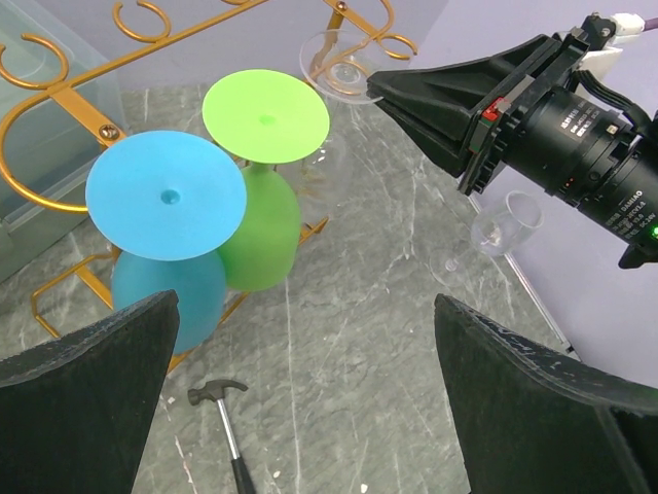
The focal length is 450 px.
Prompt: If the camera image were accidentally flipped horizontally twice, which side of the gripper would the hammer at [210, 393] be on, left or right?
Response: left

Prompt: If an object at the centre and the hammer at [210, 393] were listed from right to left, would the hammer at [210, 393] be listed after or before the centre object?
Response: after

